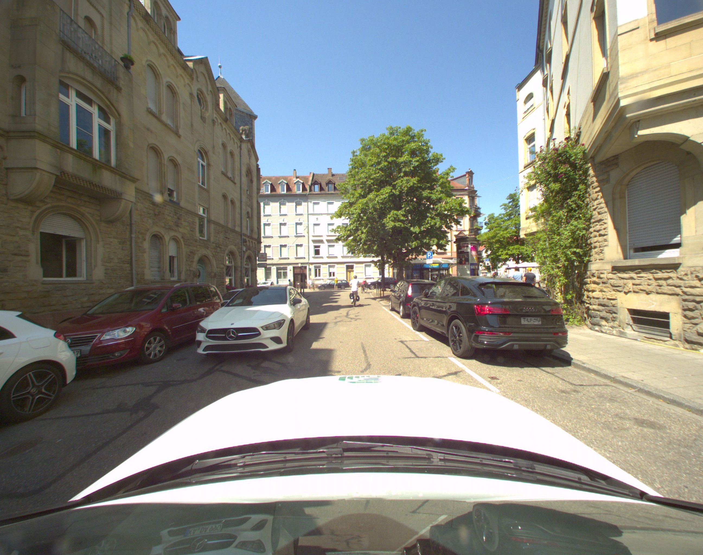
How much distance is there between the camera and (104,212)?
9185 millimetres

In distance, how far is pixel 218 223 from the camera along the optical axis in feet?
57.6

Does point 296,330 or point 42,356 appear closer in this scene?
point 42,356

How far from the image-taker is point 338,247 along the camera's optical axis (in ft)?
143

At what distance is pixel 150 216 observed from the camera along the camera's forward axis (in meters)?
11.5

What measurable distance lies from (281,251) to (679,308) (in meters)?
43.0

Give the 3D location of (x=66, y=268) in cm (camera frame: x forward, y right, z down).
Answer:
(1011, -1116, -30)

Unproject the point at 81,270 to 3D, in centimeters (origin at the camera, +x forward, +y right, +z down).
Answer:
(892, -931, -20)

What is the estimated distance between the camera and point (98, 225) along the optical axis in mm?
9042

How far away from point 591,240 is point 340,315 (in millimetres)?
8547

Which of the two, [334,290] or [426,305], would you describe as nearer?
[426,305]

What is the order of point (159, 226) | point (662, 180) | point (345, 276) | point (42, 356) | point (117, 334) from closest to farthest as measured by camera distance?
1. point (42, 356)
2. point (117, 334)
3. point (662, 180)
4. point (159, 226)
5. point (345, 276)

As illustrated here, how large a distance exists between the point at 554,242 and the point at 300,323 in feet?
25.7

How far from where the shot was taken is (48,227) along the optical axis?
774 cm

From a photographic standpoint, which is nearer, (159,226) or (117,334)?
(117,334)

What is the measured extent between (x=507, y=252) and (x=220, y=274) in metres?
27.1

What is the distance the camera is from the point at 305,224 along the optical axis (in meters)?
43.6

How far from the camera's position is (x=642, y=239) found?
5.98 meters

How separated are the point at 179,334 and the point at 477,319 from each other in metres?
6.50

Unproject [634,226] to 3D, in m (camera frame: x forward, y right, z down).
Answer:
(6.13, 6.48, -1.14)

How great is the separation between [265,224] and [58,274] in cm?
3491

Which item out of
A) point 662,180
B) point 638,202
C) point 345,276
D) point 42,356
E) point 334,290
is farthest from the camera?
point 345,276

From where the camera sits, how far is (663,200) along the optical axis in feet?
18.2
